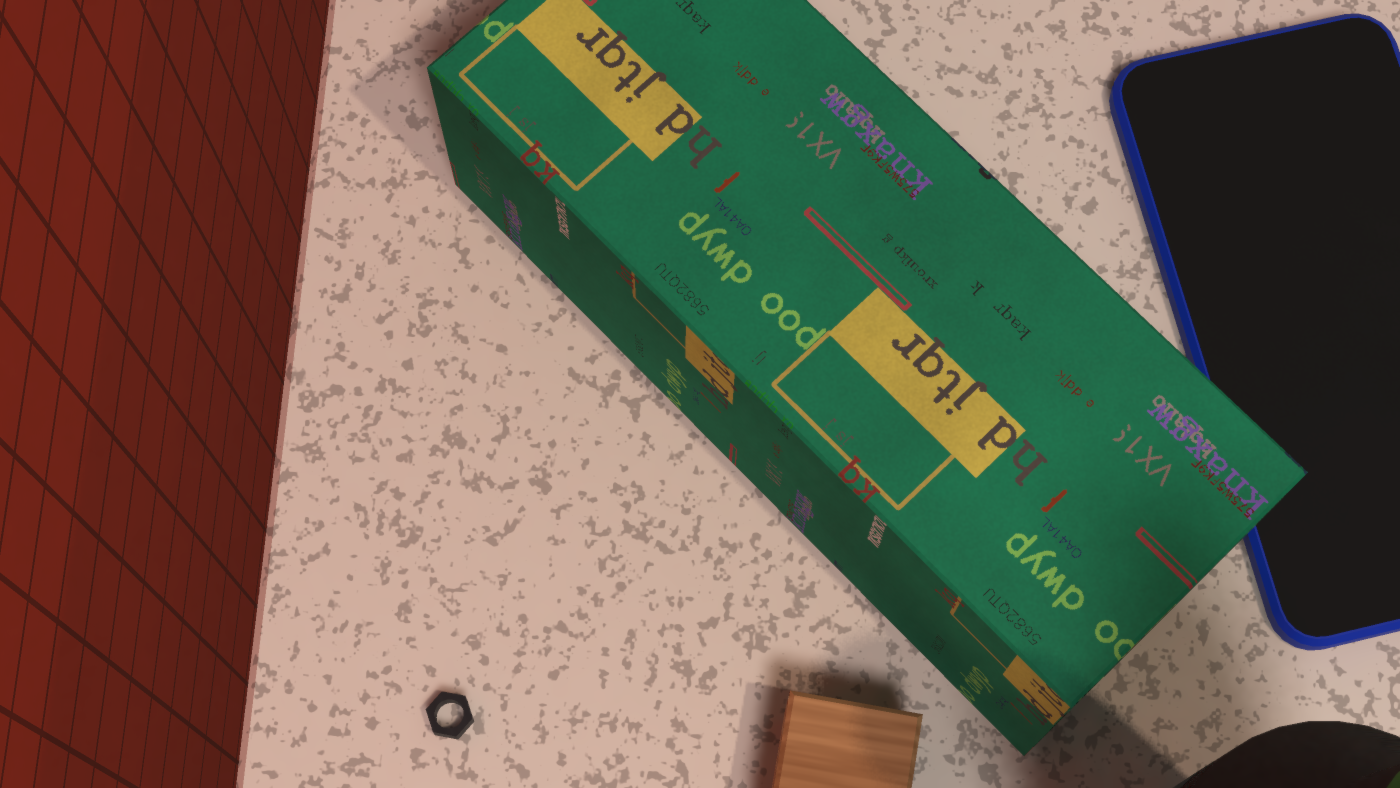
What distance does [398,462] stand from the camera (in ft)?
1.893

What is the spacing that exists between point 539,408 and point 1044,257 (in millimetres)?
134

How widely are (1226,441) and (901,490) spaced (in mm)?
69

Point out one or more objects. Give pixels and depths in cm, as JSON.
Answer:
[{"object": "box", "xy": [863, 329], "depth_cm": 51.2}]

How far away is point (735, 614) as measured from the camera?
56.7cm

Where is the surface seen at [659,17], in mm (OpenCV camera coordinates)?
(-9, -83, 533)

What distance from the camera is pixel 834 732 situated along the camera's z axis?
52.9 cm

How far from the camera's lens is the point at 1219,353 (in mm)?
578

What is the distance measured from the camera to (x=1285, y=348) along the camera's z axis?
0.578 m

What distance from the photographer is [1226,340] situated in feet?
1.898

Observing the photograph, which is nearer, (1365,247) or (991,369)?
(991,369)

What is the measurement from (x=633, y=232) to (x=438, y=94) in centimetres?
5.9

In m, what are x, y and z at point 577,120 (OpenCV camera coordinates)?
(-0.027, -0.060, 0.525)

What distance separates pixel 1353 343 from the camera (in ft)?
1.898

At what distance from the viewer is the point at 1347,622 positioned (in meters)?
0.559

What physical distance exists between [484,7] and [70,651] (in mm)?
394

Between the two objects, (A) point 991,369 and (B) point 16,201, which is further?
(B) point 16,201

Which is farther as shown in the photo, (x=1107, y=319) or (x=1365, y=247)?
(x=1365, y=247)
